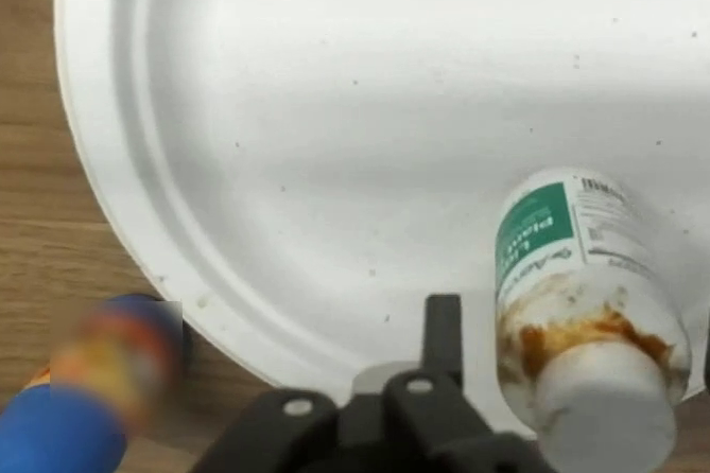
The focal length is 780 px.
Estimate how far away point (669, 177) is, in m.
0.225
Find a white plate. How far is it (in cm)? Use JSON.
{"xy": [380, 27], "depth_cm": 21.3}
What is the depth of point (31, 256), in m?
0.248
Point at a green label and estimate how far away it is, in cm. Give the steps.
Position in the image: (535, 226)
Opposite edges: (495, 249), (567, 204)
Size in pixels = sqrt((567 - 495)**2 + (249 - 204)**2) = 85 px
True size ~ 2.3 cm
Depth = focal length * true size / size in pixels = 780 * 2.3 / 85 = 21.1 cm
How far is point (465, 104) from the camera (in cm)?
22.0
